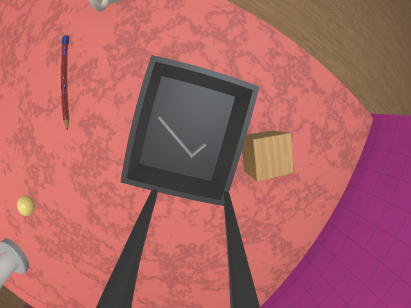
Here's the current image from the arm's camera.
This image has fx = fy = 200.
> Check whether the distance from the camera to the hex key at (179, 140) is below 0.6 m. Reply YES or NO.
YES
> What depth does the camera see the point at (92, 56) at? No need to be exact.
0.22 m
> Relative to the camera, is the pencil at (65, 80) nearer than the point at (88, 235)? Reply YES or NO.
YES
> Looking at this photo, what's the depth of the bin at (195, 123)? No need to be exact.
0.26 m
